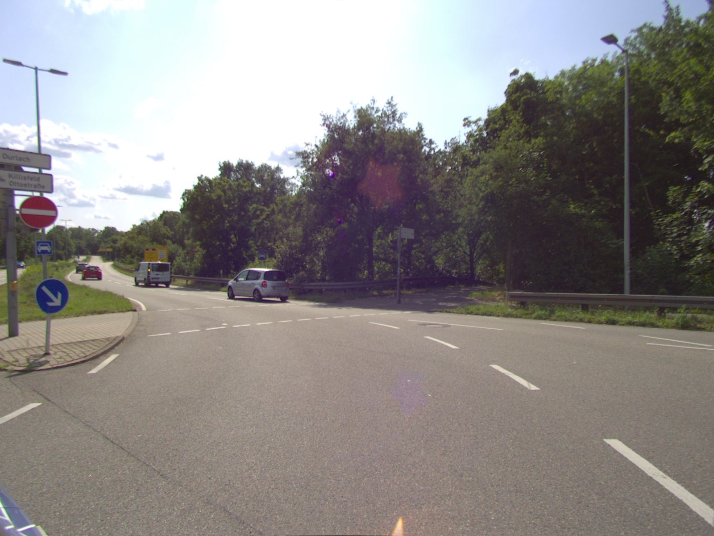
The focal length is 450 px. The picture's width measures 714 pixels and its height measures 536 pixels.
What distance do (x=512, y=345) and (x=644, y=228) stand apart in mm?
20531

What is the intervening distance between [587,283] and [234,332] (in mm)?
13775

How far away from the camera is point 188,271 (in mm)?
47673

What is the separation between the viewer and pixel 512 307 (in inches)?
611

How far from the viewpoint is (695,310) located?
1199 cm

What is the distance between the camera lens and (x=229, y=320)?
1287cm

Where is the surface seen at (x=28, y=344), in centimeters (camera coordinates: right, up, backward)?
(-666, -151, -884)

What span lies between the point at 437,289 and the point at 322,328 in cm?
1853

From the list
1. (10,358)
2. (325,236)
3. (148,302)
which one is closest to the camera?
(10,358)

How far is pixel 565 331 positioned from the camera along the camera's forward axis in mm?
10879

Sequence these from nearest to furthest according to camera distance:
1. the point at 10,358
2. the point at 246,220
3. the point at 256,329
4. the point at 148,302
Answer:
1. the point at 10,358
2. the point at 256,329
3. the point at 148,302
4. the point at 246,220

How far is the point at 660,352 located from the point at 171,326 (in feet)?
34.9

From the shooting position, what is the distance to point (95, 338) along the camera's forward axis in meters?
9.57

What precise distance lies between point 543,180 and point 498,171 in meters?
2.41

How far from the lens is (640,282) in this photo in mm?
16807

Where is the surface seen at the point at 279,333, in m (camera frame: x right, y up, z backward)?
(-1.81, -1.47, -10.32)

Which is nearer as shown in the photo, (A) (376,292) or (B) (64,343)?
(B) (64,343)

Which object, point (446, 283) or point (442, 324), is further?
point (446, 283)

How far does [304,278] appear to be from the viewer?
79.2 ft

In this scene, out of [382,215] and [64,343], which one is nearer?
[64,343]

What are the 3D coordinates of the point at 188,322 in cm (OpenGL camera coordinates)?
(-474, -147, -1234)

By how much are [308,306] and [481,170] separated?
9.61 m

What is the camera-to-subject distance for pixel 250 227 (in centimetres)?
3756
